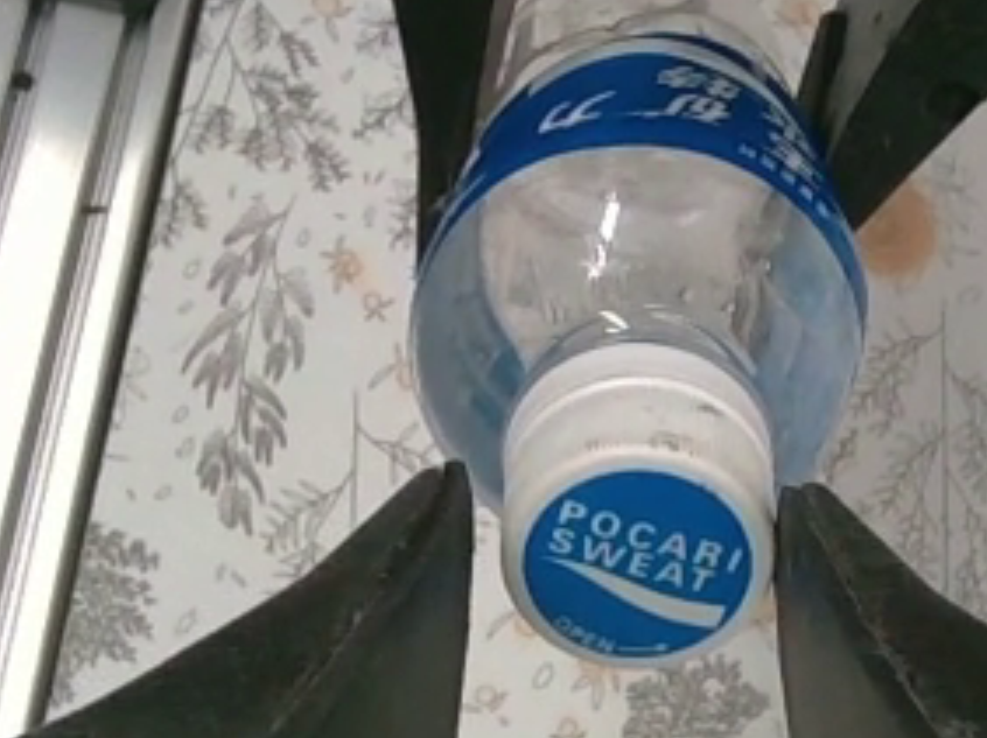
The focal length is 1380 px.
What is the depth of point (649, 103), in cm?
18.2
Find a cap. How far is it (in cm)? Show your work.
Position in the image: (642, 480)
Edges: (637, 344), (637, 662)
Apparent size = 662 - 344 = 318 px
True size ≈ 3.5 cm
Distance = focal length × true size / apparent size = 1380 × 3.5 / 318 = 15.2 cm
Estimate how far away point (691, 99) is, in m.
0.184
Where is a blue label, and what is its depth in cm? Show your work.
Position in the image: (635, 557)
Edges: (523, 566), (754, 566)
Apparent size = 754 - 523 = 231 px
True size ≈ 2.4 cm
Distance = focal length × true size / apparent size = 1380 × 2.4 / 231 = 14.3 cm
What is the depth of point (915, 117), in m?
0.208
